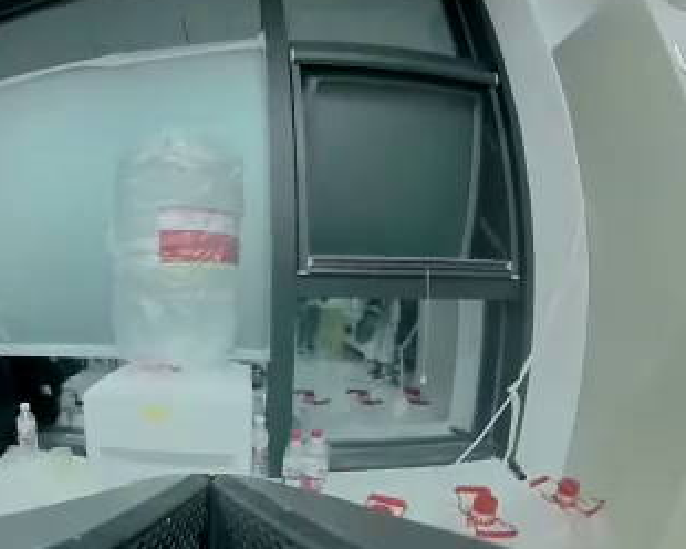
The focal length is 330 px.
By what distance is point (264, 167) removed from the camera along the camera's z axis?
1177 millimetres

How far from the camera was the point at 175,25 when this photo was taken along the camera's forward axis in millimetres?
1174

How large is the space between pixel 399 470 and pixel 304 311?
2.288ft

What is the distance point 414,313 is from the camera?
150.0 cm

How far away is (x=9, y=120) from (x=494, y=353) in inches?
90.55

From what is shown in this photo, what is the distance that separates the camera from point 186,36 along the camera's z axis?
3.879ft

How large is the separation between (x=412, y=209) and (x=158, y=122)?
102.0 cm

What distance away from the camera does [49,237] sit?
0.95 meters

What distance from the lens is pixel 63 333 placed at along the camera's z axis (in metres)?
0.94

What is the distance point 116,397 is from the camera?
0.44m

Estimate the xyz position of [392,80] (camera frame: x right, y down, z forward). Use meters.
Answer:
(0.237, -0.767, 1.338)

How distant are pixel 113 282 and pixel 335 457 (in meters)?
1.00

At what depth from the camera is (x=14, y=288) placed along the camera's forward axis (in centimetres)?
89.2

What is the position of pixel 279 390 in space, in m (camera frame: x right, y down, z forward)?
(-0.191, 0.381, 1.054)

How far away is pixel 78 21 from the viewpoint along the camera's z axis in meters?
1.06

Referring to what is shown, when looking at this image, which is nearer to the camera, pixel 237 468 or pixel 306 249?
pixel 237 468

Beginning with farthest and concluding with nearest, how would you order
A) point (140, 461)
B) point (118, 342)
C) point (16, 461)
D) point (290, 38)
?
point (290, 38) > point (16, 461) > point (118, 342) > point (140, 461)

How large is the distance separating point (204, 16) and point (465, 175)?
127.7 centimetres

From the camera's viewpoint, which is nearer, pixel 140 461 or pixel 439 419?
pixel 140 461

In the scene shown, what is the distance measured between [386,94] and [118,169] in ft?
3.76

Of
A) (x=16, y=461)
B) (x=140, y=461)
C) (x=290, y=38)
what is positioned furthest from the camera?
(x=290, y=38)

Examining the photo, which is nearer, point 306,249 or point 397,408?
point 306,249

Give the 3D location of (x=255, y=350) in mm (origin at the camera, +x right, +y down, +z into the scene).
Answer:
(-293, 266, 1122)
